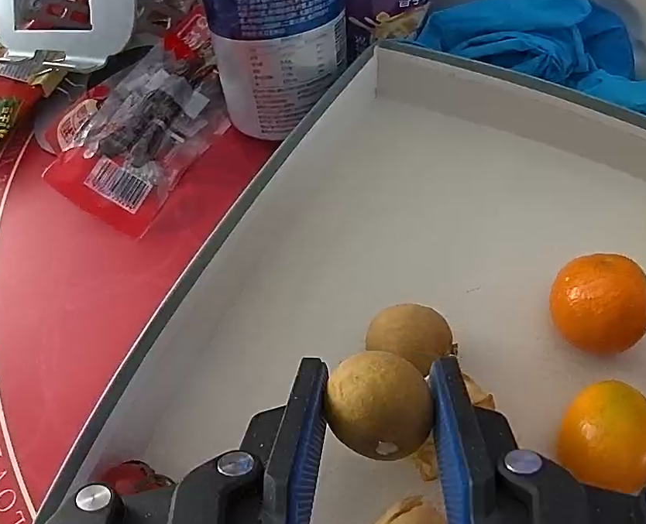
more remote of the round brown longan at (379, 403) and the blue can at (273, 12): The blue can
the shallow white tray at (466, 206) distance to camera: 8in
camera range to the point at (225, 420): 6in
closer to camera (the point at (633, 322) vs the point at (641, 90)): The point at (633, 322)
